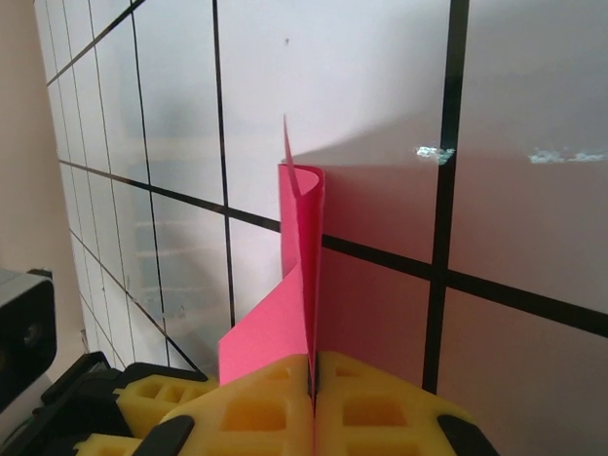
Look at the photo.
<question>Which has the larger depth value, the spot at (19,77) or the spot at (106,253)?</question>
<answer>The spot at (19,77).</answer>
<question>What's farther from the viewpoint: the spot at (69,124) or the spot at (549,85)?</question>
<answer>The spot at (69,124).</answer>
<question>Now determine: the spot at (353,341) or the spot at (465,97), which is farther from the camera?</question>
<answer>The spot at (353,341).</answer>
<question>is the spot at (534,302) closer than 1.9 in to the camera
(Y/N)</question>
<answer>N.</answer>
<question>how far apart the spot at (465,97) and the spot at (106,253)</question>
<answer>15 in.</answer>
